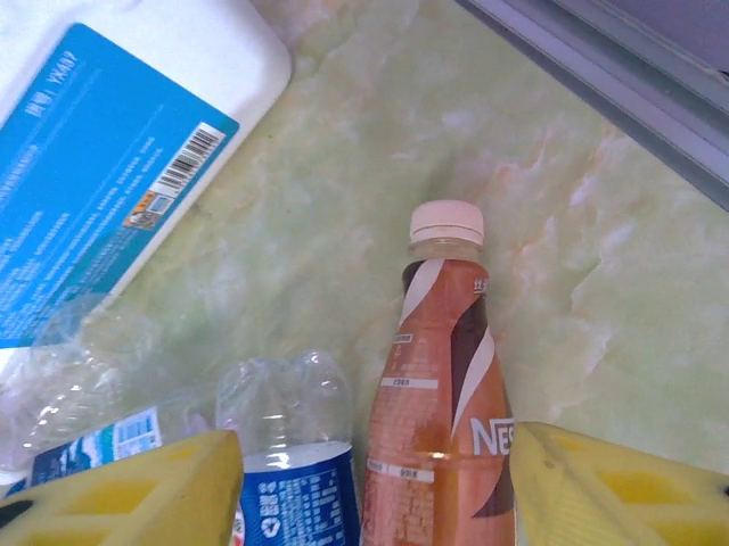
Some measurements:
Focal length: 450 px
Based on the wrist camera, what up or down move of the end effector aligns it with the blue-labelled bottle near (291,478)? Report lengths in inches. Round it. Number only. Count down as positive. +3
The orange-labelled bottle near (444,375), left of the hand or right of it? right
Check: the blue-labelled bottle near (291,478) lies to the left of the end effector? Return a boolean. True
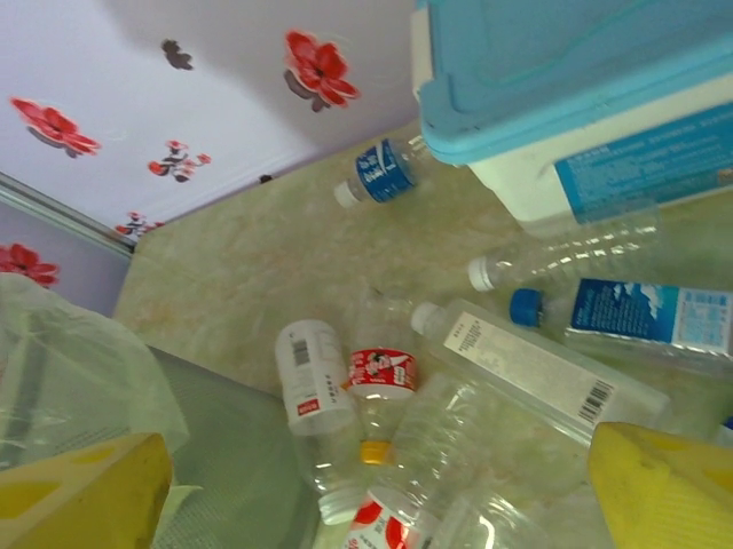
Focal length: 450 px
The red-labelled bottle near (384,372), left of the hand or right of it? right
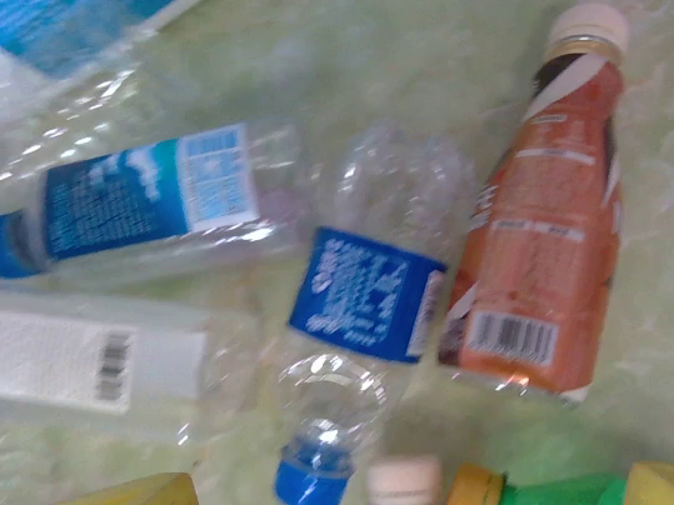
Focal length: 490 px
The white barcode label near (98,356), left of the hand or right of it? left
